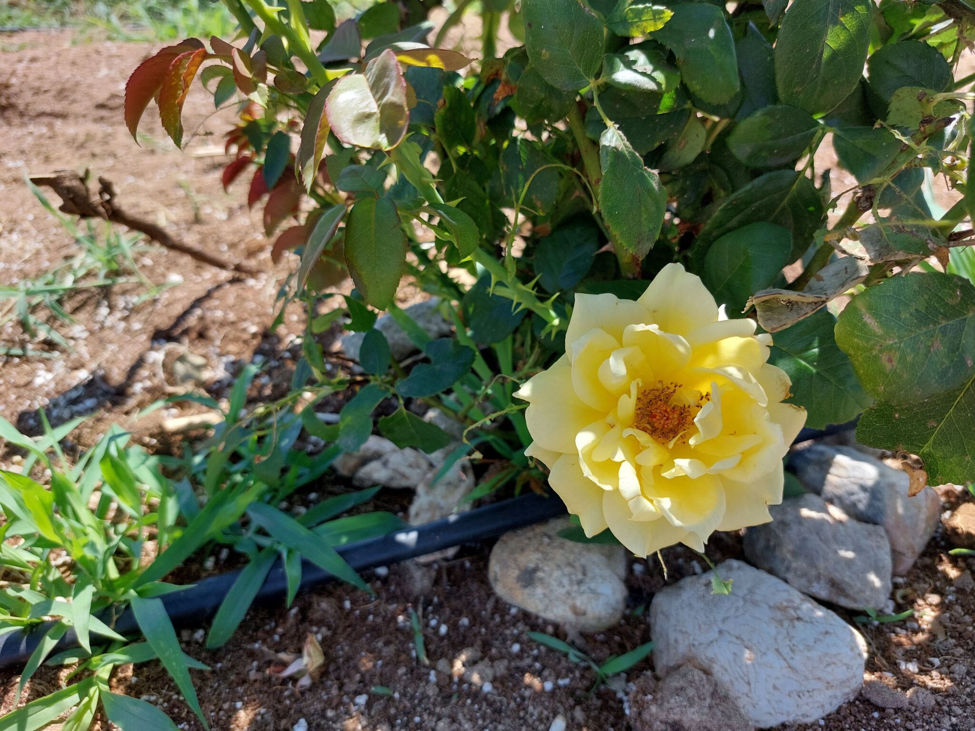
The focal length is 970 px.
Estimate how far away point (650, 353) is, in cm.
31.6
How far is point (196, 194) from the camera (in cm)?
69.5
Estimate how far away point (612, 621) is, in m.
0.432
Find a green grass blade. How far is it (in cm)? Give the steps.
Pixel: (240, 598)
Edge pixels: (209, 649), (272, 547)
Size in pixels = sqrt((272 - 209)^2 + (649 - 547)^2) = 120 px
Real size: about 5.4 cm
Distance = focal length * real size / size in pixels = 970 * 5.4 / 120 = 43.6 cm
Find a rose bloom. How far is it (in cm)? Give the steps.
Pixel: (663, 416)
Edge pixels: (591, 295), (727, 529)
Size in pixels = sqrt((727 - 591)^2 + (529 - 295)^2) = 271 px
Real size: about 8.5 cm
Distance = focal length * real size / size in pixels = 970 * 8.5 / 271 = 30.4 cm
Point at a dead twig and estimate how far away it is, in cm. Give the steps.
Pixel: (114, 213)
Edge pixels: (32, 176), (254, 272)
Size in pixels = sqrt((254 - 32)^2 + (272 - 176)^2) = 242 px
Real size: about 12.8 cm
Distance = focal length * real size / size in pixels = 970 * 12.8 / 242 = 51.3 cm
